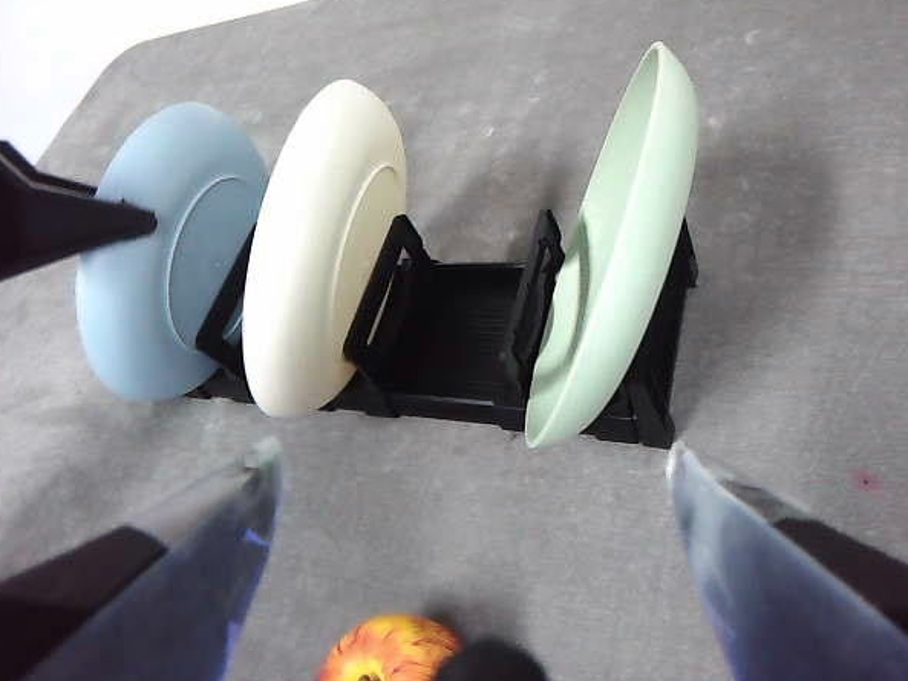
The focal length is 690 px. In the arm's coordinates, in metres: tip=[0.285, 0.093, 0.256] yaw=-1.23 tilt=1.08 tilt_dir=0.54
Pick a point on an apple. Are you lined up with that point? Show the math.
Apple: pixel (383, 663)
Going straight down, the gripper lands: below the image
Gap right in the image ≈ -0.108 m
Gap up in the image ≈ 0.012 m
Image right, in the arm's axes = (cos(yaw), sin(yaw)) = (cos(-1.23), sin(-1.23)) = (0.334, -0.942)
Image up, in the arm's axes = (-sin(yaw), cos(yaw)) = (0.942, 0.334)
Move = gap right × image right + gap up × image up = -0.108 × (0.334, -0.942) + 0.012 × (0.942, 0.334) = (-0.025, 0.106) m
New position = tip + move = (0.285, 0.093) + (-0.025, 0.106) = (0.260, 0.199) m
Length of the move = √((-0.025)² + 0.106²) = 0.109 m
Lined up (within 0.02 m)? 0.109 ≥ 0.02, so no
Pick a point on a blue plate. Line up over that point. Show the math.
Blue plate: pixel (161, 270)
Going straight down, the gripper lands: below the image
Gap right in the image ≈ -0.231 m
Gap up in the image ≈ 0.214 m
Image right, in the arm's axes = (cos(yaw), sin(yaw)) = (cos(-1.23), sin(-1.23)) = (0.334, -0.942)
Image up, in the arm's axes = (-sin(yaw), cos(yaw)) = (0.942, 0.334)
Move = gap right × image right + gap up × image up = -0.231 × (0.334, -0.942) + 0.214 × (0.942, 0.334) = (0.124, 0.289) m
New position = tip + move = (0.285, 0.093) + (0.124, 0.289) = (0.409, 0.382) m
Length of the move = √(0.124² + 0.289²) = 0.314 m
Already lined up (within 0.02 m)? 0.314 ≥ 0.02, so no
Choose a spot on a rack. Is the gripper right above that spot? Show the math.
Rack: pixel (469, 334)
Going straight down, the gripper lands: below the image
Gap right in the image ≈ -0.088 m
Gap up in the image ≈ 0.225 m
Image right, in the arm's axes = (cos(yaw), sin(yaw)) = (cos(-1.23), sin(-1.23)) = (0.334, -0.942)
Image up, in the arm's axes = (-sin(yaw), cos(yaw)) = (0.942, 0.334)
Move = gap right × image right + gap up × image up = -0.088 × (0.334, -0.942) + 0.225 × (0.942, 0.334) = (0.183, 0.158) m
New position = tip + move = (0.285, 0.093) + (0.183, 0.158) = (0.468, 0.251) m
Length of the move = √(0.183² + 0.158²) = 0.242 m
Lined up (within 0.02 m)? 0.242 ≥ 0.02, so no
